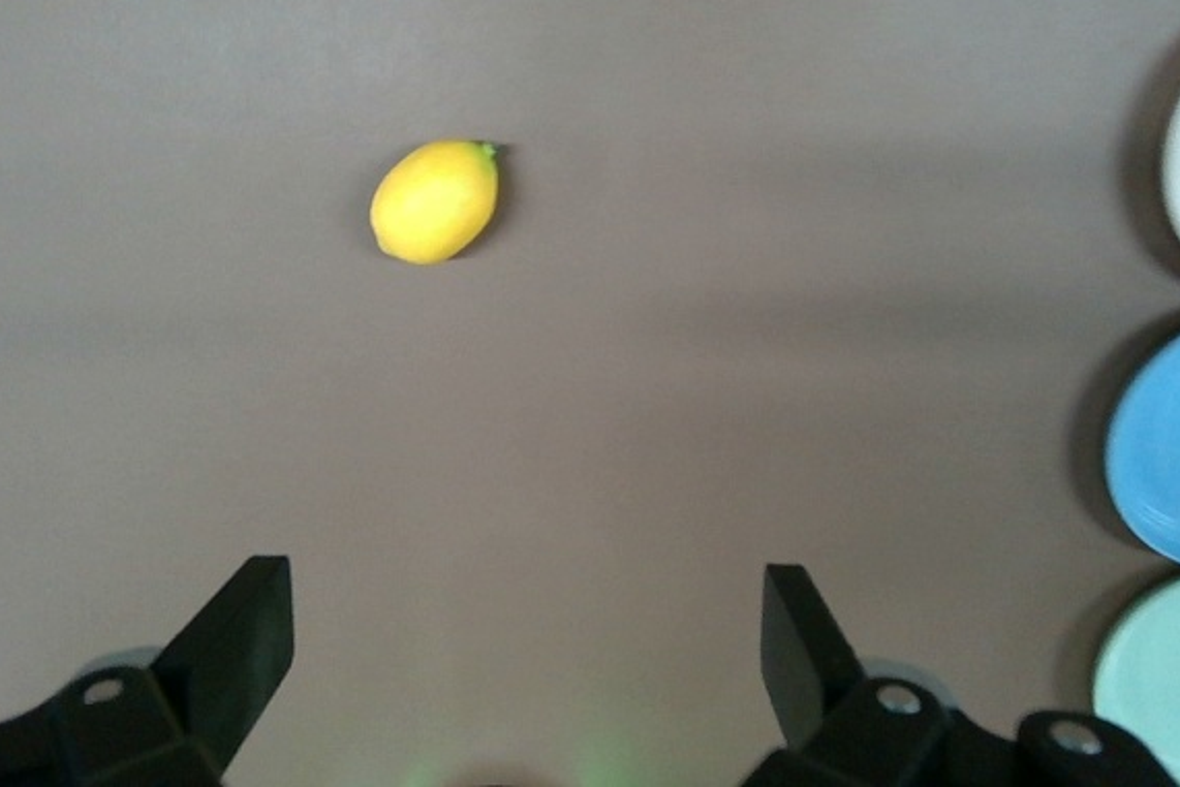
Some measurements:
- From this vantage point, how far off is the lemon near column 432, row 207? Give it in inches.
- Approximately 18.2 inches.
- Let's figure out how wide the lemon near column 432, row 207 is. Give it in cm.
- Approximately 7.2 centimeters.
